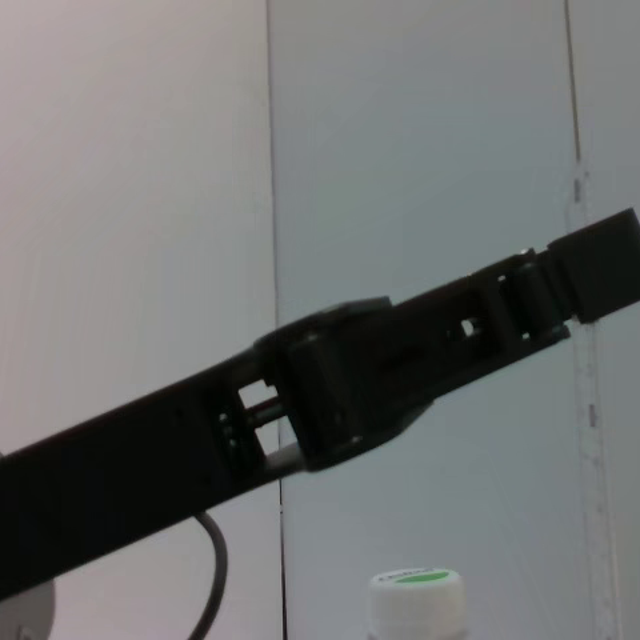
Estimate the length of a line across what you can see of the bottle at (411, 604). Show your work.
True size ≈ 3.2 cm
Endpoints: (368, 604), (466, 604)
Size in the image = 466 - 368 = 98 px
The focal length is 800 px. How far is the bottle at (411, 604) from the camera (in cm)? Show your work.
Depth = focal length * true size / size in the image = 800 * 3.2 / 98 = 26.1 cm
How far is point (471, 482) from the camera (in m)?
0.61
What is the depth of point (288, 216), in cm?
82.5
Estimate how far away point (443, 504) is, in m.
0.64
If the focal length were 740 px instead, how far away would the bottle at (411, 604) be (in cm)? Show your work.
Depth = focal length * true size / size in the image = 740 * 3.2 / 98 = 24.2 cm
